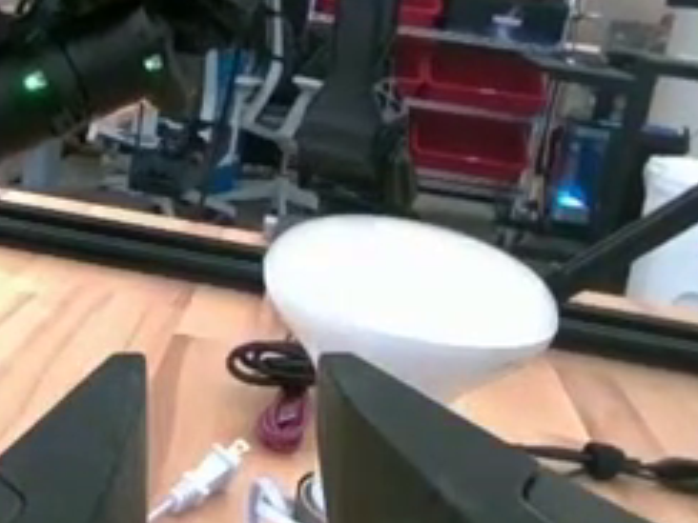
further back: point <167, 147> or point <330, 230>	Point <167, 147>.
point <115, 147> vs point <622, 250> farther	Point <115, 147>.
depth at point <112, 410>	8.6 centimetres.
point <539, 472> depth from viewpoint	8.0 centimetres.
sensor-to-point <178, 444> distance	50.2 centimetres.
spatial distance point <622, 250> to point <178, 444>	40.9 centimetres.
